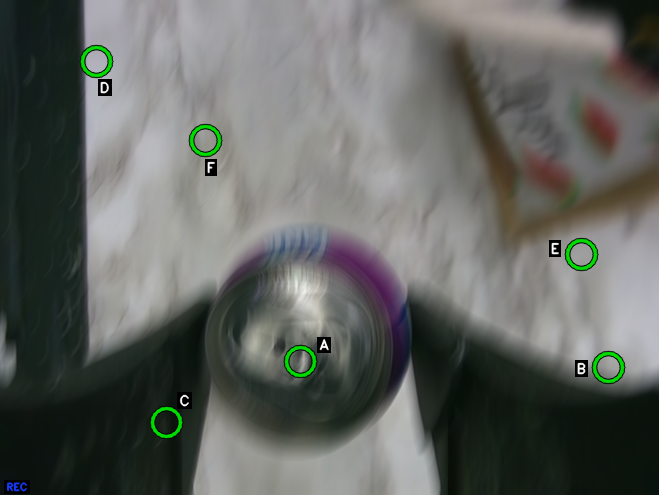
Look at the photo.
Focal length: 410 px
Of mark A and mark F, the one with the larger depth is mark F.
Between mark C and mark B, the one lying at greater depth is mark B.
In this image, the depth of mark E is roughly 276 millimeters.
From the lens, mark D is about 280 millimeters away.
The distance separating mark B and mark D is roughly 414 millimeters.
